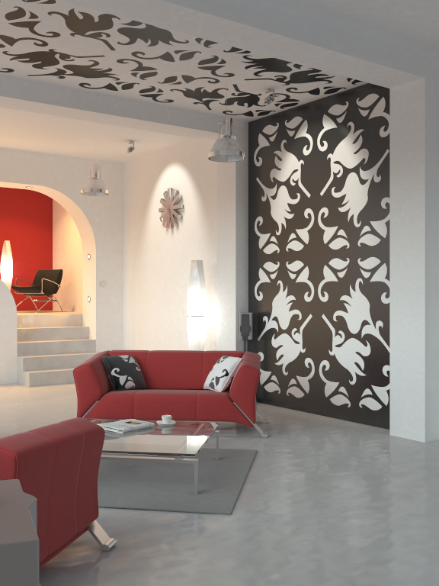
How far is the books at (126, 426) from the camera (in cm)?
532.1
